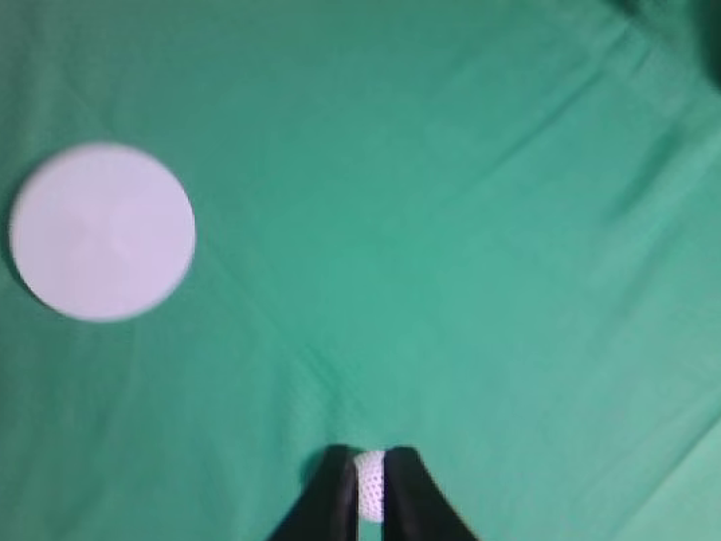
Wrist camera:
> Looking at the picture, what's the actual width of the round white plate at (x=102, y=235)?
0.122 m.
